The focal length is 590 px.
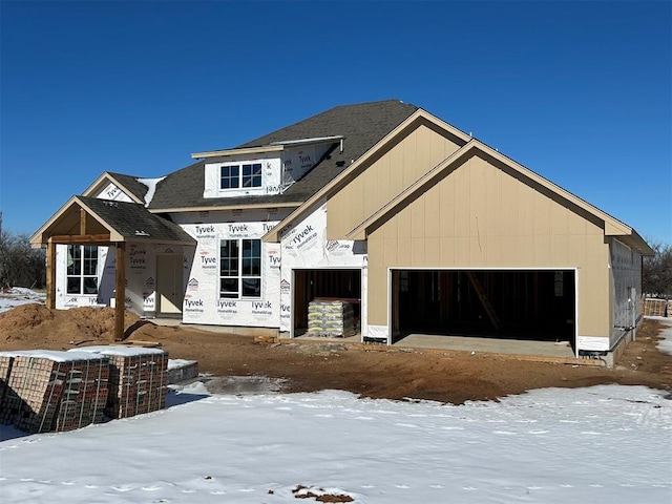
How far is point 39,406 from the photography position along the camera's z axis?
7.60m

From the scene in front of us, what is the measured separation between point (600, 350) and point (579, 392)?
3151mm

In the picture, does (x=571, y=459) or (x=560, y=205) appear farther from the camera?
(x=560, y=205)

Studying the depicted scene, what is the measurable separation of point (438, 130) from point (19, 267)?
45.8 m

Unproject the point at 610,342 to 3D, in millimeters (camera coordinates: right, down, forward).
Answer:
(6661, 2204, 14359)

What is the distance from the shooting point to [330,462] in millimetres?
6578

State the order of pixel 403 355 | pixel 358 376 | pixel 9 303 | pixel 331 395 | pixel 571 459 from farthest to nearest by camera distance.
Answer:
pixel 9 303 > pixel 403 355 > pixel 358 376 > pixel 331 395 > pixel 571 459

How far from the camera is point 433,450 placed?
23.5 feet

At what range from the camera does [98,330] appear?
19.4 m

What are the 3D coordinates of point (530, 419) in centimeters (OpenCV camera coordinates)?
(304, 262, 925)

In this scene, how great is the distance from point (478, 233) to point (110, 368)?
10026 mm

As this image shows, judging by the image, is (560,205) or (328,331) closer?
(560,205)

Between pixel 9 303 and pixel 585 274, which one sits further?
pixel 9 303

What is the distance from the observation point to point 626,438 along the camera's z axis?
26.6 ft

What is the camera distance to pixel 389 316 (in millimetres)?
16750

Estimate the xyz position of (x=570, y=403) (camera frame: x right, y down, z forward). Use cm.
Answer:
(415, 269, 1048)

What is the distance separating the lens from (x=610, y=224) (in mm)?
13812

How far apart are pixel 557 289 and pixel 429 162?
8.58 m

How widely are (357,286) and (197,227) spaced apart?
6.25 metres

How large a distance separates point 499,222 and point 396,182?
402 cm

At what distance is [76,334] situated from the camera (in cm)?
1850

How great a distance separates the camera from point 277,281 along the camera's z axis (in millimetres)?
19969

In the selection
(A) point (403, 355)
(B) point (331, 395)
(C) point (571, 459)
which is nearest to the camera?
(C) point (571, 459)
